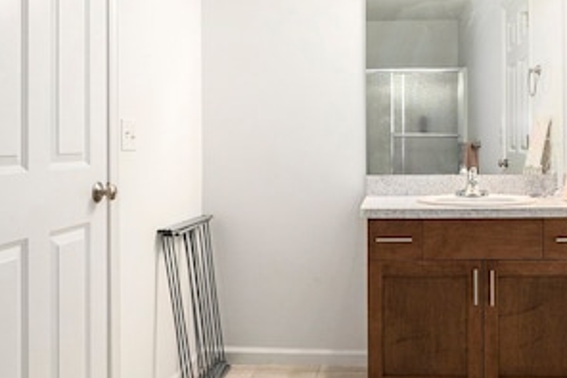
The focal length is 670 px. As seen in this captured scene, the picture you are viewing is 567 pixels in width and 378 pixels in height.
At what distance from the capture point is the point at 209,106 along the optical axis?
3447 mm

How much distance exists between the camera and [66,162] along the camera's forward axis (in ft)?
6.83

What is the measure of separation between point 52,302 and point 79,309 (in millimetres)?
175

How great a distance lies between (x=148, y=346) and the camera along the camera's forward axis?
2.80 m

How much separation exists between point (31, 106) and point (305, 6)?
5.84 ft

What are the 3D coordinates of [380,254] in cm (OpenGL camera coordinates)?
(40, -26, -272)

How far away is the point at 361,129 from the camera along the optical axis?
10.9 ft

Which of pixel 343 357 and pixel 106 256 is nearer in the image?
pixel 106 256

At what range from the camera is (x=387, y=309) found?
2727mm

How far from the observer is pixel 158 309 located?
289cm

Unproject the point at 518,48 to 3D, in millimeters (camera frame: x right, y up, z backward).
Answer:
(1149, 684, -3142)

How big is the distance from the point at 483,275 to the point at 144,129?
1.46 m

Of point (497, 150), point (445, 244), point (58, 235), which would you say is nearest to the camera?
point (58, 235)

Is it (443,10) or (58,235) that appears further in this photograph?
(443,10)

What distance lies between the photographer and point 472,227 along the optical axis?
8.71 ft

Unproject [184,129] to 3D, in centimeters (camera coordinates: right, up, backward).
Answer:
(-45, 28, -318)

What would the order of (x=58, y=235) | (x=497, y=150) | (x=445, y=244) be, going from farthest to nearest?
(x=497, y=150), (x=445, y=244), (x=58, y=235)

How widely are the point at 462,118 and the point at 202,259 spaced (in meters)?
1.45

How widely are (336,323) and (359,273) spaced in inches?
10.9

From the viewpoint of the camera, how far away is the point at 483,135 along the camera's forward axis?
126 inches

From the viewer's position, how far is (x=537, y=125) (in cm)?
314

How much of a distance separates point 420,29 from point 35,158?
2030mm

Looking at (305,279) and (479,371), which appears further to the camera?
(305,279)
